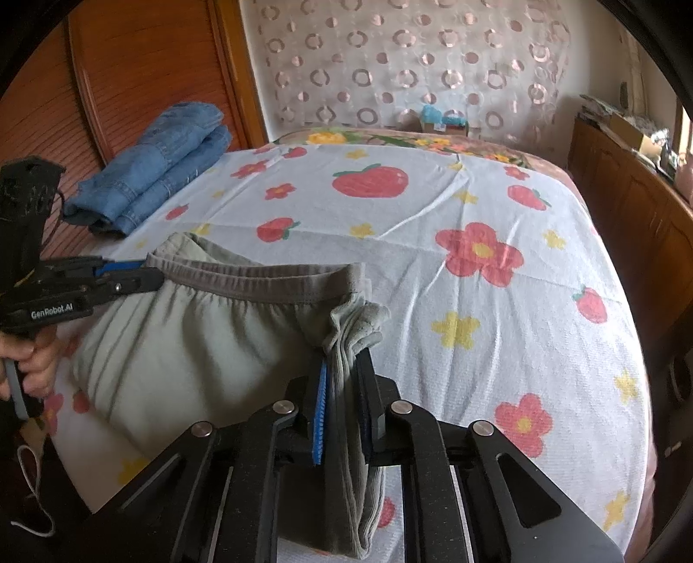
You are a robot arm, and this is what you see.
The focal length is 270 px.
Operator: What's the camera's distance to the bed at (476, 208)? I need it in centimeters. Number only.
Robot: 20.9
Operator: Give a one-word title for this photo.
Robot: Laundry
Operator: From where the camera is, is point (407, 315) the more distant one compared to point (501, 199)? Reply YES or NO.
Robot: NO
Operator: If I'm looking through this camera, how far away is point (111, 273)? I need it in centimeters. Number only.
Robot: 14.1
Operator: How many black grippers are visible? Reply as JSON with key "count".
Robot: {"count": 2}
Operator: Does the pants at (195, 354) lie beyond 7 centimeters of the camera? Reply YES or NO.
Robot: YES
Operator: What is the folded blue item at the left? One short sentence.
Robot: It is folded denim clothing, probably jeans.
